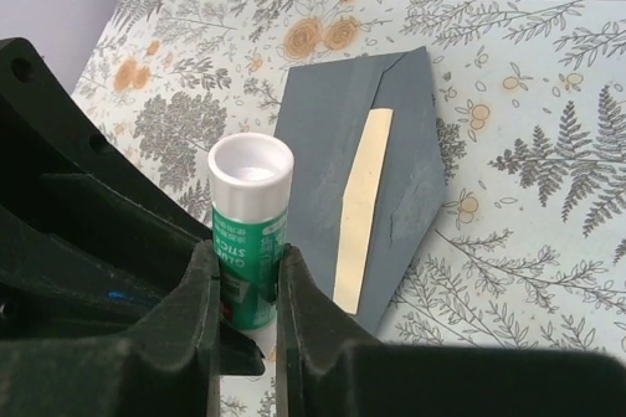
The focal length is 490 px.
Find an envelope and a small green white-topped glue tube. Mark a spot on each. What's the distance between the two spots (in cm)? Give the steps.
Envelope: pixel (331, 96), depth ≈ 38.6 cm
Small green white-topped glue tube: pixel (251, 164), depth ≈ 11.7 cm
Offset across the image ≈ 9.2 cm
Depth offset = 38.6 - 11.7 = 26.9 cm
Straight-line distance = √(offset across the image² + depth offset²) = √(9.2² + 26.9²) = 28.4 cm
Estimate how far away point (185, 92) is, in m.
0.516
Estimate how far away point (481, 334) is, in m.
0.270
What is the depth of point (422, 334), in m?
0.291
